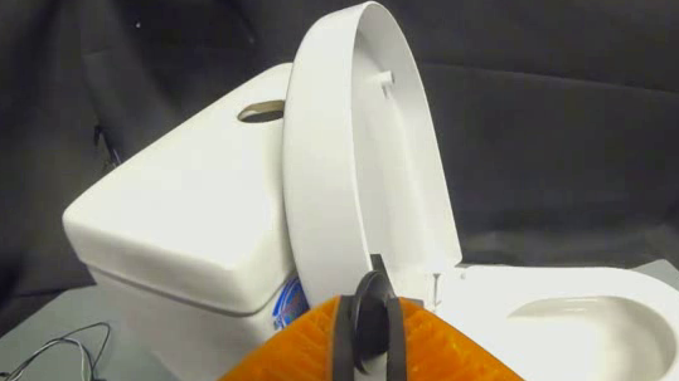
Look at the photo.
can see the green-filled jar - 0
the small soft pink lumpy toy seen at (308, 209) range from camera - no small soft pink lumpy toy in this image
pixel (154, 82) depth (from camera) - 93.7 centimeters
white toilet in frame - 1
